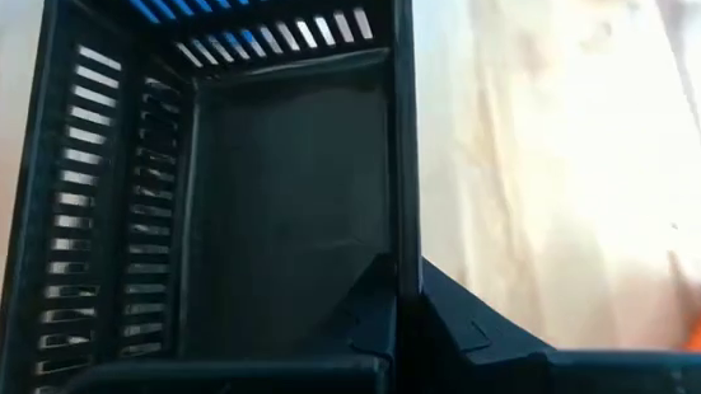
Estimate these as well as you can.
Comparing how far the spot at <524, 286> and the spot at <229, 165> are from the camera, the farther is the spot at <524, 286>.
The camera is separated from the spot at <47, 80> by 0.146 meters.
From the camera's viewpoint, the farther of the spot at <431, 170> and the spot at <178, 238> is the spot at <431, 170>.
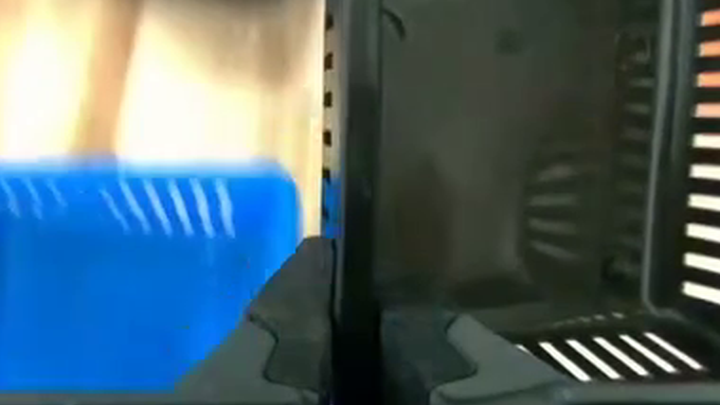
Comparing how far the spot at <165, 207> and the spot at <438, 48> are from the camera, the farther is the spot at <165, 207>.
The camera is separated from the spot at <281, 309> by 0.076 meters.
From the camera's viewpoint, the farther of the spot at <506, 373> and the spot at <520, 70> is the spot at <520, 70>.
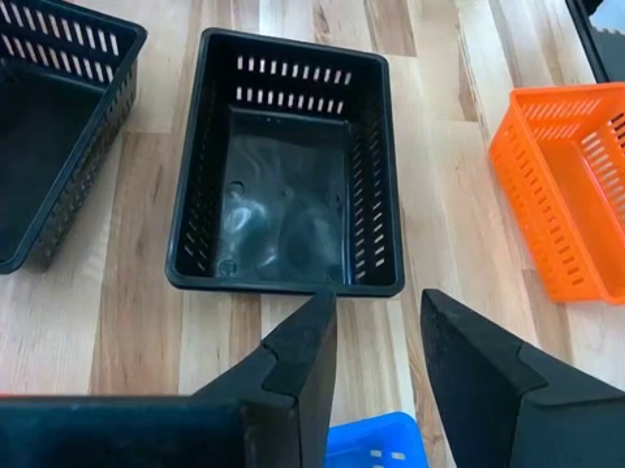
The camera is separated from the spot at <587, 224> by 0.314 meters.
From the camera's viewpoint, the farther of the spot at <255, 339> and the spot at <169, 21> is the spot at <169, 21>.
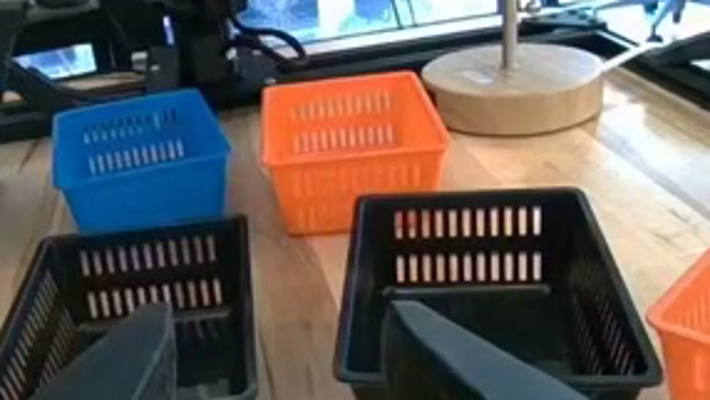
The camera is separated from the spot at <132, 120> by 0.610 meters.
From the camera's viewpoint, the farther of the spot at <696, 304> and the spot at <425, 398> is the spot at <696, 304>.
